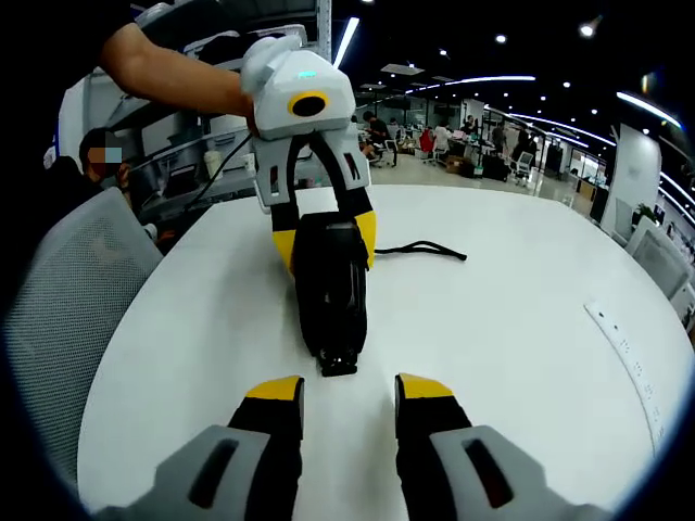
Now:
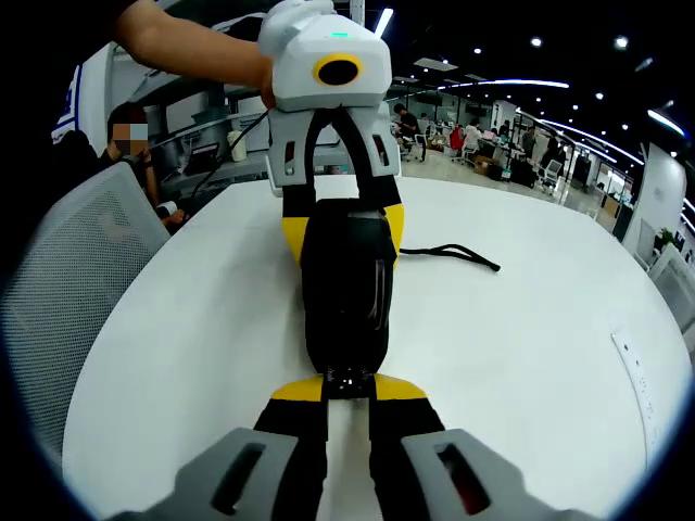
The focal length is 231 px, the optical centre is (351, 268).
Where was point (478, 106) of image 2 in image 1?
[446, 107]
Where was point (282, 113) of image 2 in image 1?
[265, 141]
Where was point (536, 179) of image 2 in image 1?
[509, 172]
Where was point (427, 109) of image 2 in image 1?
[396, 113]
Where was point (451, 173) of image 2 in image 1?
[423, 175]
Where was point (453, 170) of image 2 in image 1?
[425, 172]
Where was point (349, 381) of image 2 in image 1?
[338, 359]
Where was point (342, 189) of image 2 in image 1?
[320, 202]
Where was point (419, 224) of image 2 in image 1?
[392, 226]
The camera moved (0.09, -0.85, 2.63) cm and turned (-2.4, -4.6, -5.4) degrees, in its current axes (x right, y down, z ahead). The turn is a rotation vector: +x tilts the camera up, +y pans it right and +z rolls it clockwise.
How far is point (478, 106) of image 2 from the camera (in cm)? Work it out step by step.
Same point in image 1: (446, 107)
Lens distortion: too large to triangulate
Depth by eye ~ 416.0 cm
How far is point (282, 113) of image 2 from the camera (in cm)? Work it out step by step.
Same point in image 1: (265, 141)
Lens distortion: too large to triangulate
Depth by eye ~ 13.3 cm
